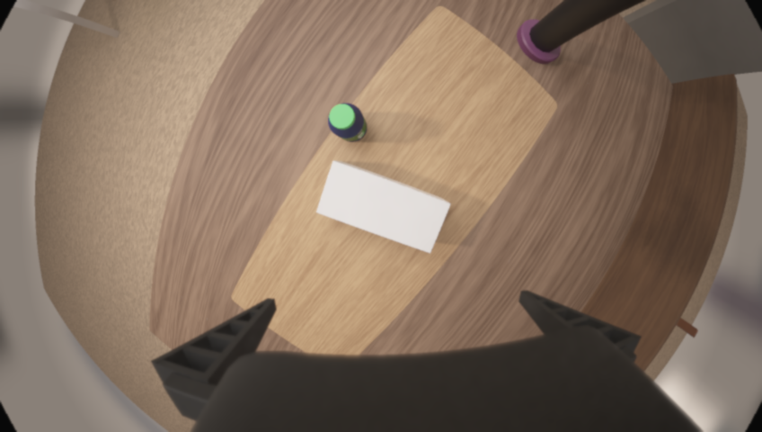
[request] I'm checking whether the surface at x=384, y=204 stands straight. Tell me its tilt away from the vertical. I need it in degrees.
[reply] 90
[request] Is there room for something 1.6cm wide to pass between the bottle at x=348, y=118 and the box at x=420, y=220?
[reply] yes
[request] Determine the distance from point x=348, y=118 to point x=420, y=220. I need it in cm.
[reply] 16.9
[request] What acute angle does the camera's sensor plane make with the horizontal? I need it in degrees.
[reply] 11
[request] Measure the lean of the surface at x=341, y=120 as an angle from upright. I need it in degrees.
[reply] 90
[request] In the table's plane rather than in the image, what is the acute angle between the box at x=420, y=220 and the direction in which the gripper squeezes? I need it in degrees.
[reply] 20
